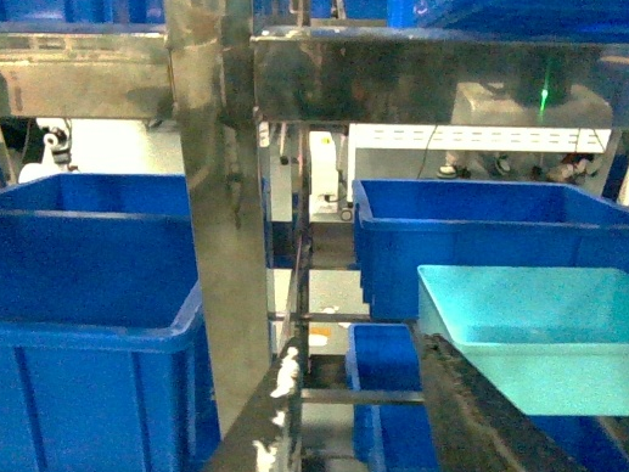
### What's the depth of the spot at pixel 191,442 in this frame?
47.7 cm.

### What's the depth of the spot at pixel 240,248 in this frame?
25.9 cm.

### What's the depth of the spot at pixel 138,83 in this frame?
22.1 cm.

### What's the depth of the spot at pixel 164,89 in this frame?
22.2 cm.

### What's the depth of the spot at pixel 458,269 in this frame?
74.4 cm.

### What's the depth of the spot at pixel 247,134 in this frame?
22.9 cm.

